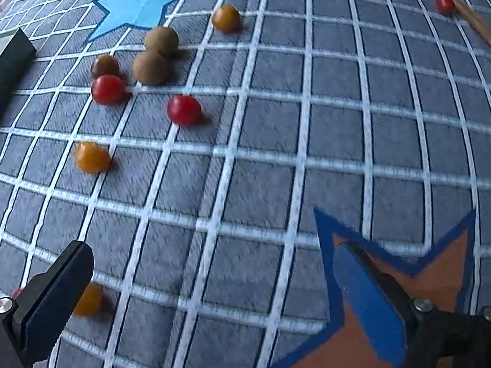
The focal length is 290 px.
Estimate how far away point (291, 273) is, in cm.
12.9
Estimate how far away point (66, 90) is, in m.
0.21
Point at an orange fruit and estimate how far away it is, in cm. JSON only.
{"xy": [91, 157], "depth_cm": 16.2}
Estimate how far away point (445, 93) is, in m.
0.15
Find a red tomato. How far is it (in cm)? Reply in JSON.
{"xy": [108, 90], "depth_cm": 18.5}
